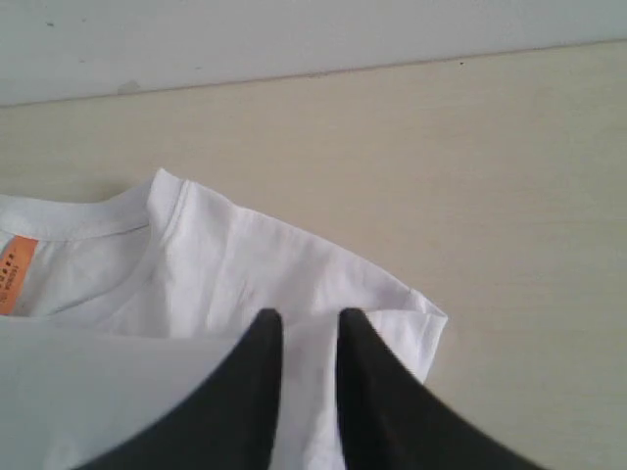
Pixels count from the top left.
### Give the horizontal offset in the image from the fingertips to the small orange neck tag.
left 17.8 centimetres

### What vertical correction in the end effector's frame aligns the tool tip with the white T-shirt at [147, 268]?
down 5.0 centimetres

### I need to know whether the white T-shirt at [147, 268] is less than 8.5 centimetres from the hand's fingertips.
no

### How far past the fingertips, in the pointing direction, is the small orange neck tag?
17.0 centimetres

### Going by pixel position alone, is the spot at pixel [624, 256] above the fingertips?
yes

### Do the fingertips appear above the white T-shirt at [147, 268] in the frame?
no

